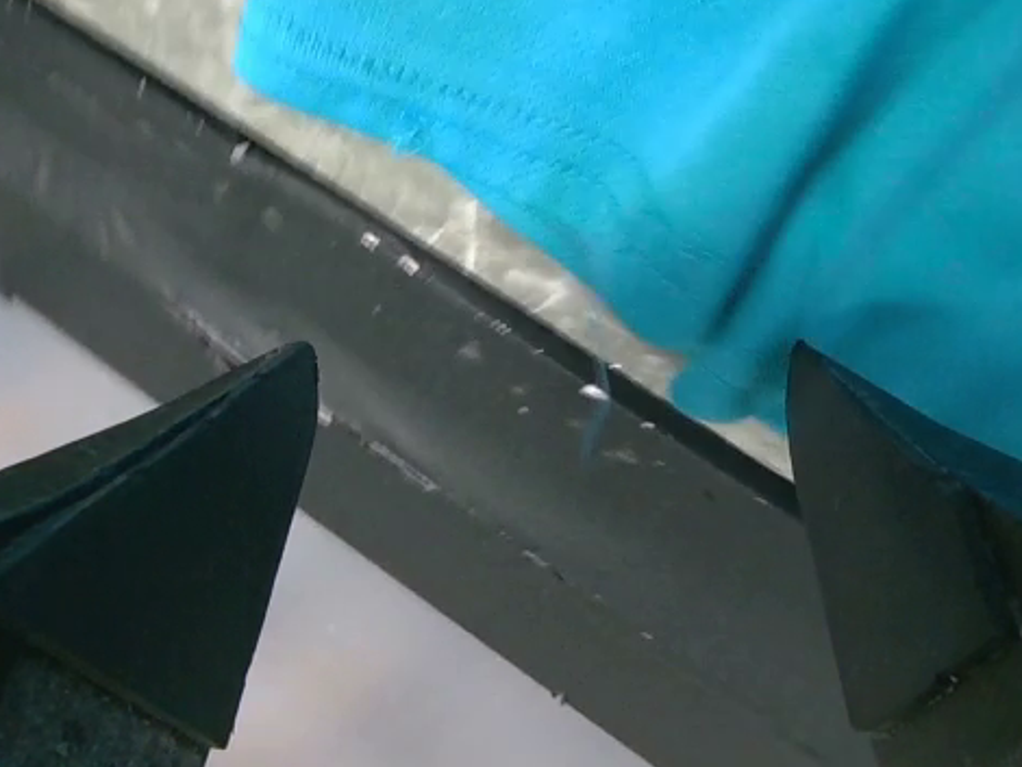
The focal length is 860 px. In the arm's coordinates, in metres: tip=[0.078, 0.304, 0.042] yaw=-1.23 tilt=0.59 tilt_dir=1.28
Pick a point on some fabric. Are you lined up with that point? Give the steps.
Fabric: pixel (853, 51)
Spot straight below the gripper: (601, 312)
Gap right in the picture ≈ 0.039 m
Gap up in the picture ≈ 0.057 m
Picture right, in the arm's axes = (cos(yaw), sin(yaw)) = (cos(-1.23), sin(-1.23)) = (0.334, -0.942)
Picture up, in the arm's axes = (-sin(yaw), cos(yaw)) = (0.942, 0.334)
Move = gap right · picture right + gap up · picture up = 0.039 · (0.334, -0.942) + 0.057 · (0.942, 0.334) = (0.067, -0.018) m
New position = tip + move = (0.078, 0.304) + (0.067, -0.018) = (0.145, 0.286) m
Length of the move = √(0.067² + (-0.018)²) = 0.069 m
Lined up (within 0.02 m)? 0.069 ≥ 0.02, so no
